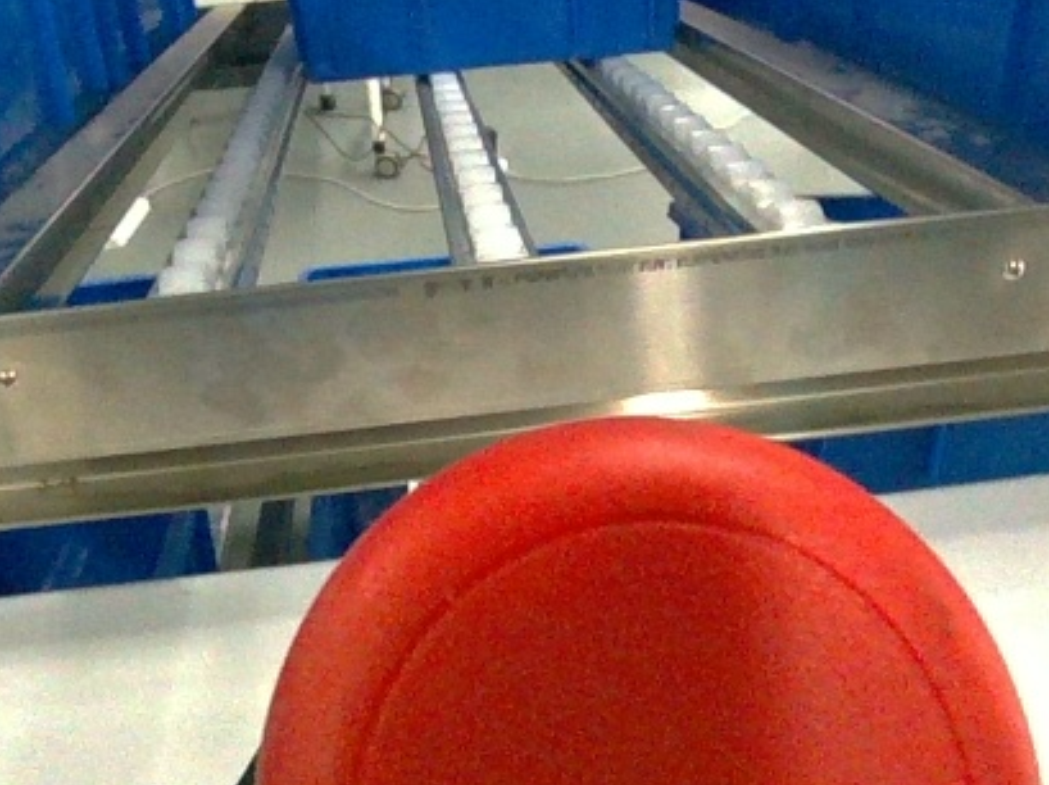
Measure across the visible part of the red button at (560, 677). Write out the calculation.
True size ≈ 4.9 cm
Edge pixels: (280, 677), (1009, 677)
Size in pixels = 1009 - 280 = 729 px
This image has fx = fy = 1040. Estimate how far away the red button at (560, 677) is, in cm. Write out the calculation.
Depth = focal length * true size / size in pixels = 1040 * 4.9 / 729 = 7.0 cm
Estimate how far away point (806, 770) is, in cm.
6.8
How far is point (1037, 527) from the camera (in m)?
0.503
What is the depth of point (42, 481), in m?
0.427
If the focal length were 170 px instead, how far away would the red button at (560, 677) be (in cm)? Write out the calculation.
Depth = focal length * true size / size in pixels = 170 * 4.9 / 729 = 1.1 cm
